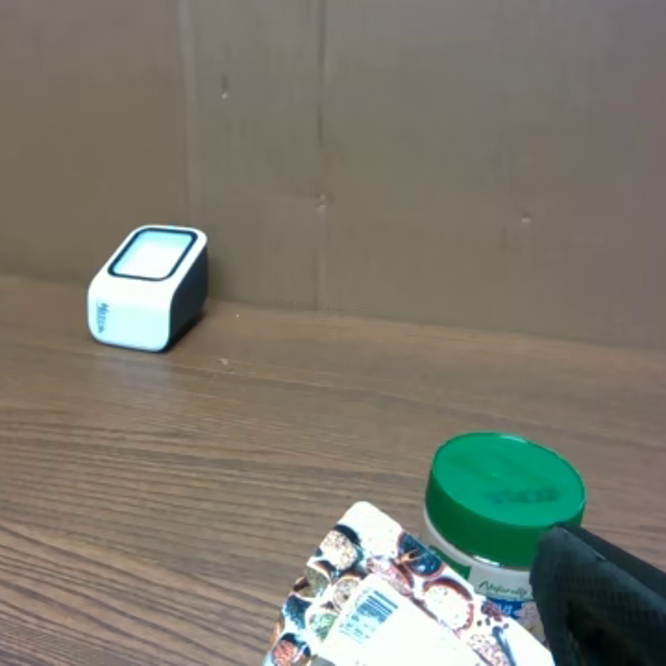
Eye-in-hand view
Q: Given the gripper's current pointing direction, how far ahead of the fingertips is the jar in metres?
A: Approximately 0.138 m.
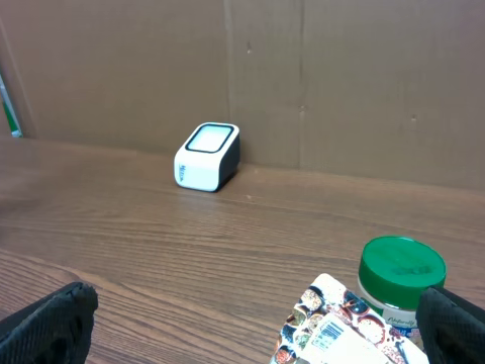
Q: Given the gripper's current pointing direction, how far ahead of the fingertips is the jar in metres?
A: Approximately 0.138 m.
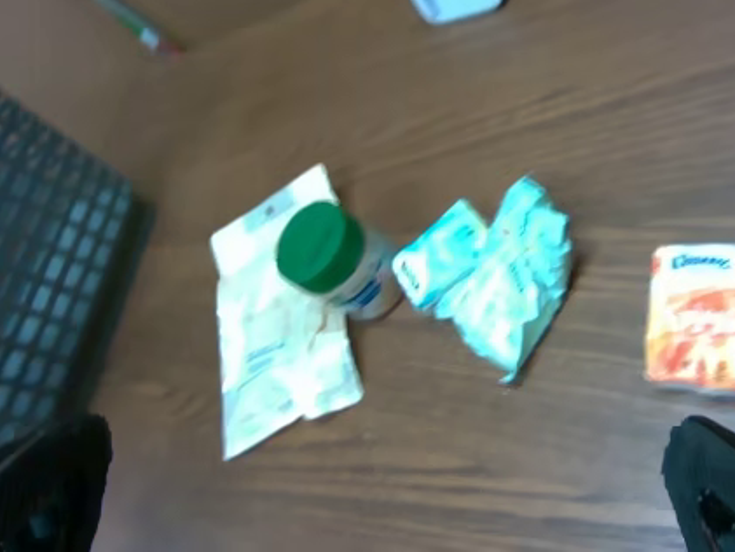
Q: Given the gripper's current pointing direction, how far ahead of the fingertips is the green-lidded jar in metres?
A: Approximately 0.276 m.
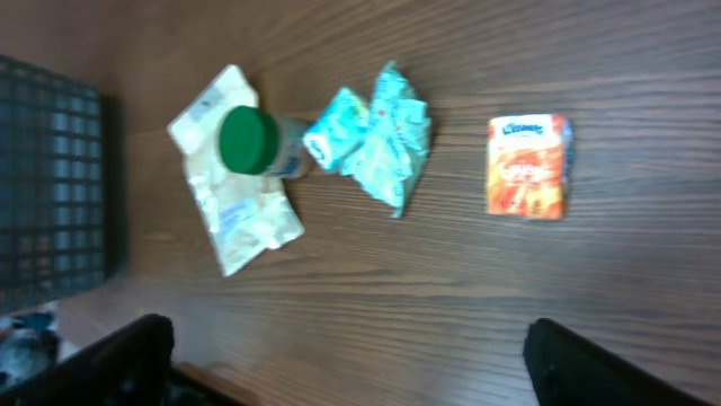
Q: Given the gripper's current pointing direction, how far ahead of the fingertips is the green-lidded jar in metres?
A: Approximately 0.254 m.
